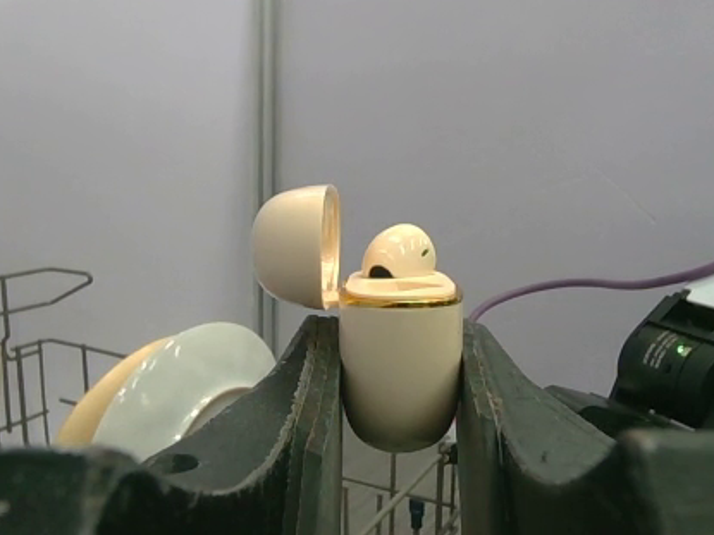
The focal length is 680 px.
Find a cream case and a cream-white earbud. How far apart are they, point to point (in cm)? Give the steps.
Cream case: at (403, 319), depth ≈ 11.3 cm
Cream-white earbud: at (403, 250), depth ≈ 12.2 cm
Offset in the image plane ≈ 1.1 cm
Depth offset = 12.2 - 11.3 = 0.9 cm
Straight-line distance = √(offset in the image plane² + depth offset²) = √(1.1² + 0.9²) = 1.4 cm
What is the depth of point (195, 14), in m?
0.923
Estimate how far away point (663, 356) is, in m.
0.399
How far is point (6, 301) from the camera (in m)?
0.689
